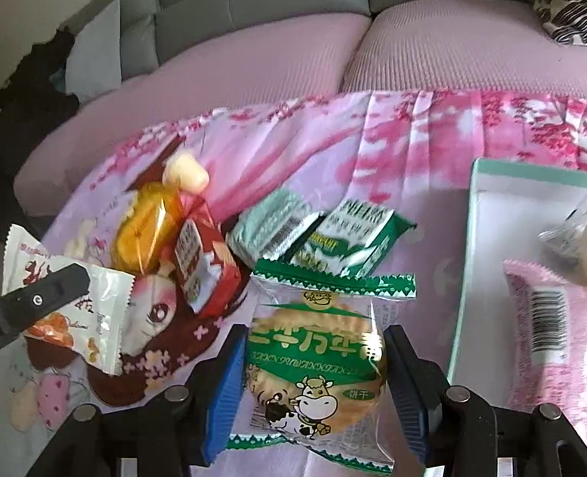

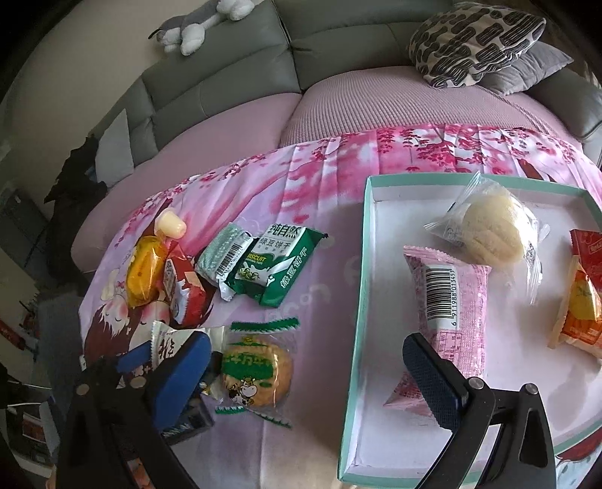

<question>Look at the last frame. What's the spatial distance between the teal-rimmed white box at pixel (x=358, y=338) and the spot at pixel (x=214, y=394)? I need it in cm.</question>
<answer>Around 12 centimeters.</answer>
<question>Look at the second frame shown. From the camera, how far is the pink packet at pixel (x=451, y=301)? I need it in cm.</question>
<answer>Around 11 centimeters.</answer>
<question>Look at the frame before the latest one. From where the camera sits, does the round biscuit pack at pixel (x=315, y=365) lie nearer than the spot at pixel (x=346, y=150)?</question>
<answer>Yes.</answer>
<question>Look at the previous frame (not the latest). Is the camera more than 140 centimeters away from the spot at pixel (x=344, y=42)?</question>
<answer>No.</answer>
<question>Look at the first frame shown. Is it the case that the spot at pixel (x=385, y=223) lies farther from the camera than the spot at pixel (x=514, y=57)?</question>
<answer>No.</answer>
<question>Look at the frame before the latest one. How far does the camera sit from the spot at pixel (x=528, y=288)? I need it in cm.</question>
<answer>Around 13 centimeters.</answer>
